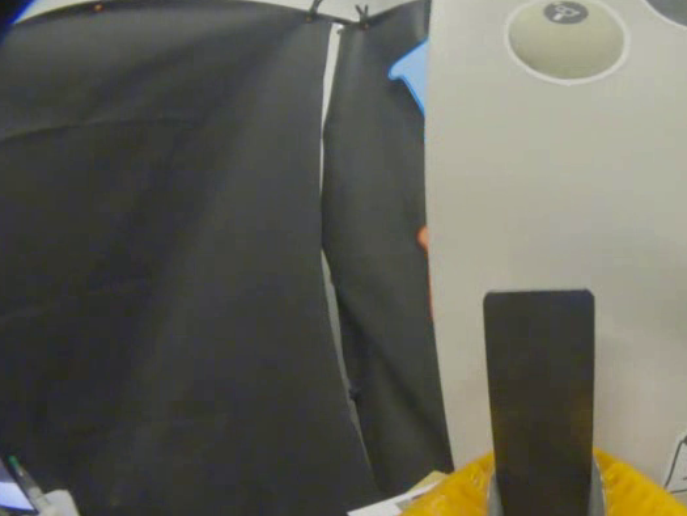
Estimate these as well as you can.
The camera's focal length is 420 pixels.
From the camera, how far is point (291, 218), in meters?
1.018 meters
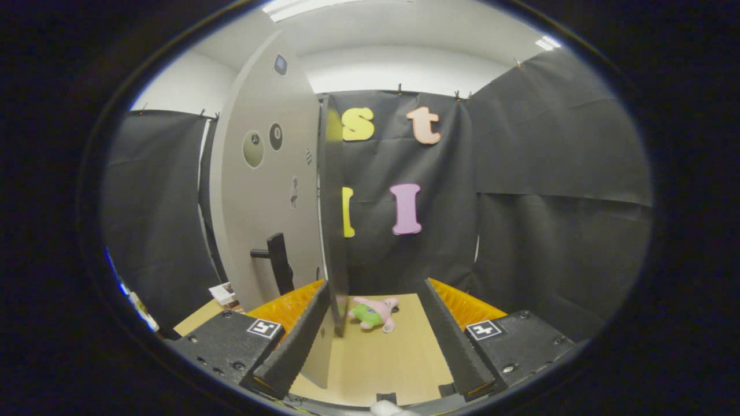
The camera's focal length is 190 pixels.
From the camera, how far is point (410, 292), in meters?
1.056 meters
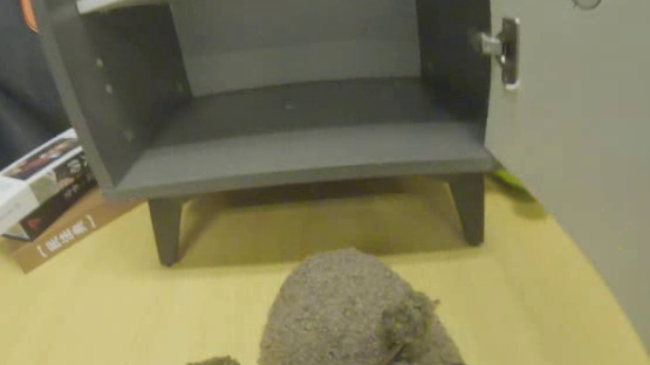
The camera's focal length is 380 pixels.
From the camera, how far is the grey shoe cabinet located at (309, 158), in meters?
0.368 meters
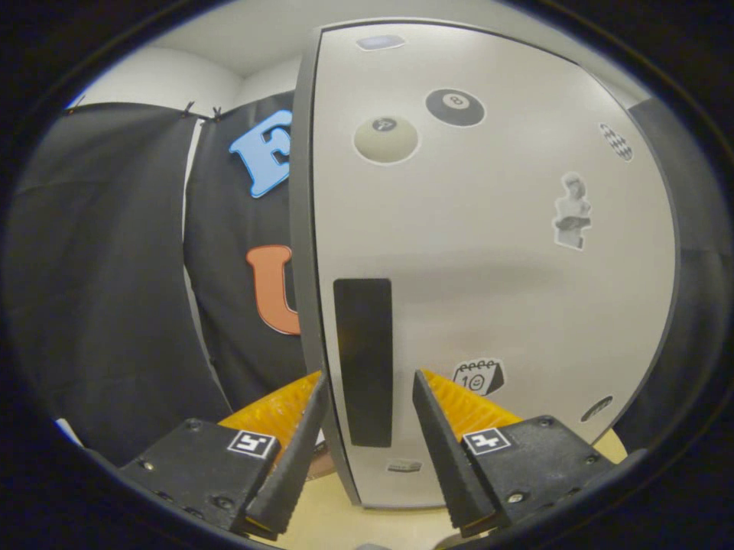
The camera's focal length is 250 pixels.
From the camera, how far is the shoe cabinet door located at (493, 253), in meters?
0.130 meters
